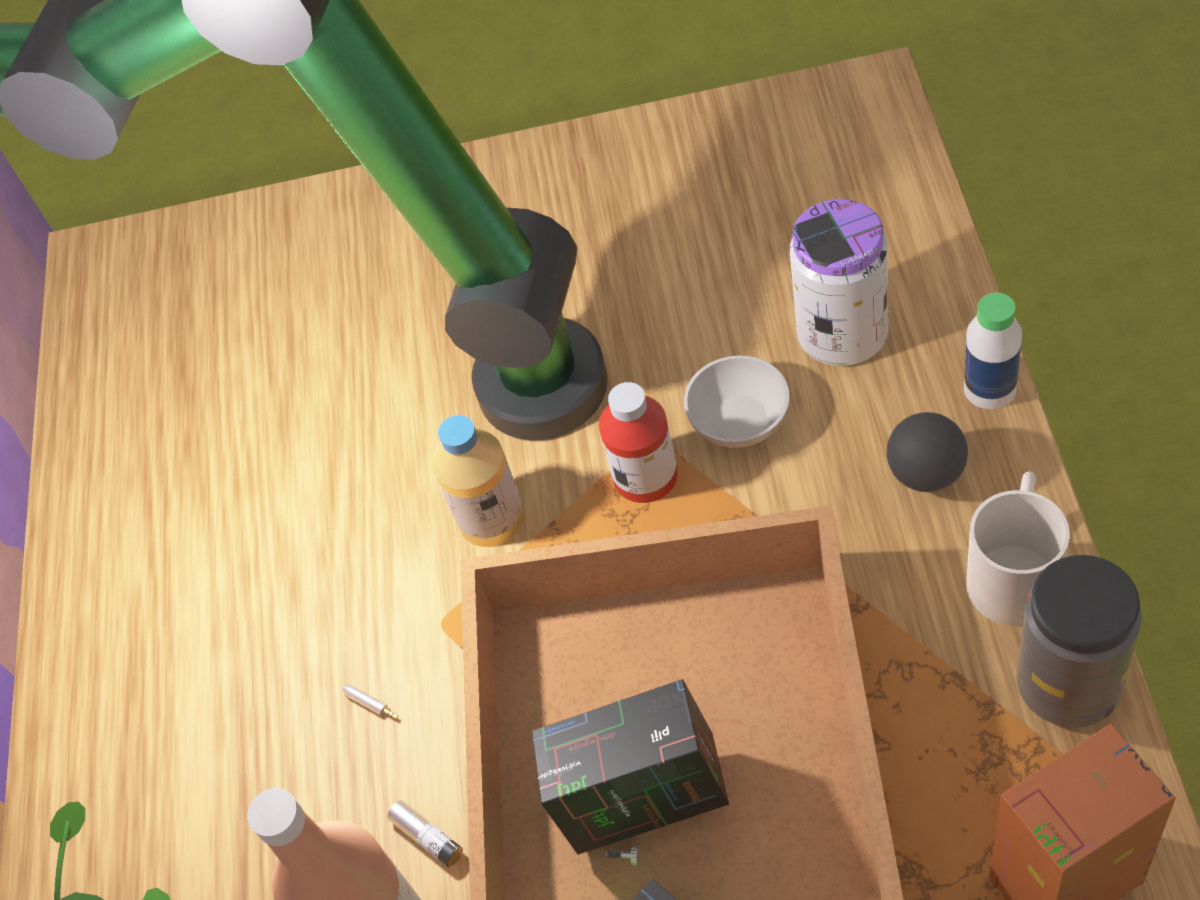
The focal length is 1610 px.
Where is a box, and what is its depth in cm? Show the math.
Location: (628, 767)
Edges: (540, 797), (713, 739)
Span in pixels = √((713 − 540)² + (797 − 739)²) = 182 px
True span ≈ 13.4 cm
Depth = focal length × true span / span in pixels = 1610 × 13.4 / 182 = 118.5 cm
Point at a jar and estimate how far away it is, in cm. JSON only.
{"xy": [840, 282], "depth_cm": 134.0}
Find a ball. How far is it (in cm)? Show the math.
Location: (927, 452)
Edges: (887, 452), (967, 452)
Span in pixels = 967 − 887 = 80 px
True span ≈ 6.4 cm
Depth = focal length × true span / span in pixels = 1610 × 6.4 / 80 = 128.8 cm
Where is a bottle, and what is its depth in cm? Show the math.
Location: (477, 483)
Edges: (443, 493), (508, 466)
Span in pixels = √((508 − 443)² + (493 − 466)²) = 70 px
True span ≈ 5.8 cm
Depth = focal length × true span / span in pixels = 1610 × 5.8 / 70 = 133.4 cm
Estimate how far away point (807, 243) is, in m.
1.34
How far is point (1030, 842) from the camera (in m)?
1.03
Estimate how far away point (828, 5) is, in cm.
266.5
